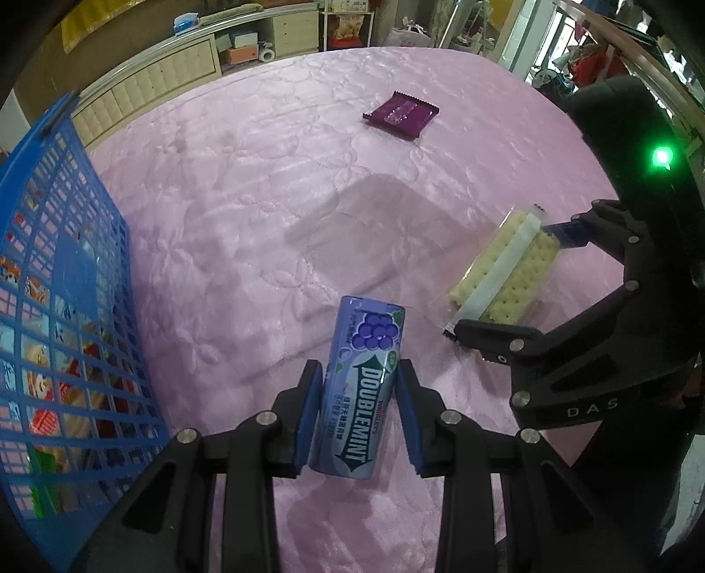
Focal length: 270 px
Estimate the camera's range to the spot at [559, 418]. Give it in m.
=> approximately 0.070 metres
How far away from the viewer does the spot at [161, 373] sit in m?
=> approximately 0.121 metres
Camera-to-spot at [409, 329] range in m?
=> approximately 0.144 metres
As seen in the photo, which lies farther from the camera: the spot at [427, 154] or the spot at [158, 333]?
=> the spot at [427, 154]
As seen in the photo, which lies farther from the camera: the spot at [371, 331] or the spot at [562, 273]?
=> the spot at [562, 273]
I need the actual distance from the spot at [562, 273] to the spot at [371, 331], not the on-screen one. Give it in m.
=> approximately 0.174 metres
